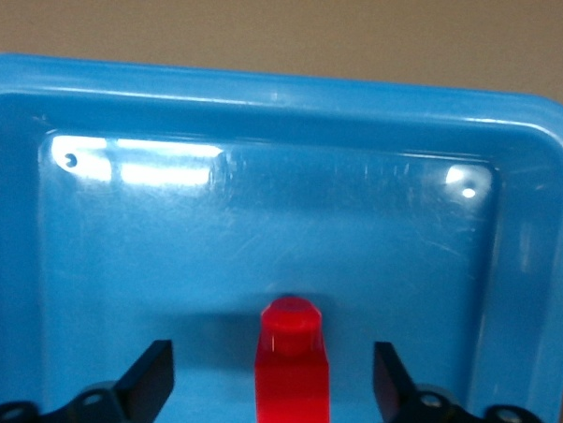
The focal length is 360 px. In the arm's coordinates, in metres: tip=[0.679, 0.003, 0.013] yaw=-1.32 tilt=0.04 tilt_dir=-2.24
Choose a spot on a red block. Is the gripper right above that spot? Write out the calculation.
Red block: at (294, 386)
Spot straight below the gripper: (272, 365)
Error right in the picture ≈ 0.009 m
Error up in the picture ≈ 0.001 m
Picture right, in the arm's axes = (cos(yaw), sin(yaw)) = (cos(-1.32), sin(-1.32)) = (0.248, -0.969)
Picture up, in the arm's axes = (-sin(yaw), cos(yaw)) = (0.969, 0.248)
Move = error right × picture right + error up × picture up = 0.009 × (0.248, -0.969) + 0.001 × (0.969, 0.248) = (0.003, -0.008) m
New position = tip + move = (0.679, 0.003) + (0.003, -0.008) = (0.682, -0.005) m
Distance to move = √(0.003² + (-0.008)²) = 0.009 m
Lined up (within 0.02 m)? 0.009 < 0.02, so yes
